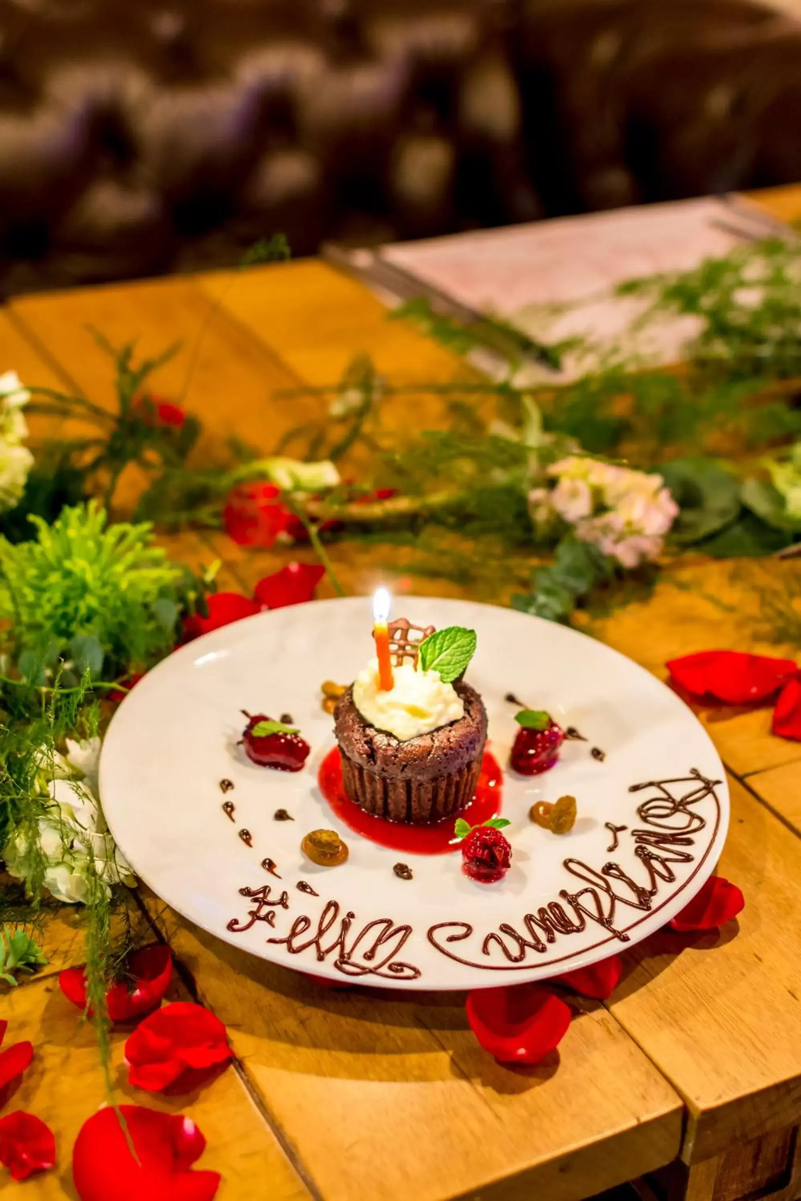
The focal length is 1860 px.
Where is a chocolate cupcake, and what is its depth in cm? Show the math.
Pixel: (411, 744)
Edges: (374, 661), (436, 820)
Size in the image = sqrt((436 - 374)^2 + (820 - 661)^2) = 171 px
Real size ≈ 7.4 cm
Distance from the camera = focal length * real size / size in the image = 1860 * 7.4 / 171 = 80.5 cm
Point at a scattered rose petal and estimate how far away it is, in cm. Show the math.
Pixel: (123, 992)
Edges: (67, 998), (172, 973)
Size in the image = sqrt((172 - 67)^2 + (998 - 973)^2) = 108 px
Real size ≈ 4.2 cm
Distance from the camera = focal length * real size / size in the image = 1860 * 4.2 / 108 = 72.3 cm
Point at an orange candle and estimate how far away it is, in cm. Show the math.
Pixel: (382, 639)
Edges: (380, 589), (386, 691)
Size in the image = sqrt((386 - 380)^2 + (691 - 589)^2) = 102 px
Real size ≈ 4.4 cm
Distance from the camera = focal length * real size / size in the image = 1860 * 4.4 / 102 = 80.2 cm
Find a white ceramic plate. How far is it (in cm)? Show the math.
Pixel: (364, 890)
Edges: (100, 780), (724, 828)
Size in the image = sqrt((724 - 100)^2 + (828 - 780)^2) = 626 px
Real size ≈ 26.6 cm
Distance from the camera = focal length * real size / size in the image = 1860 * 26.6 / 626 = 79.0 cm
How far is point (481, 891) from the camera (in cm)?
76.2
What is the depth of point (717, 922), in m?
0.756
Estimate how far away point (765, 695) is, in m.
0.902
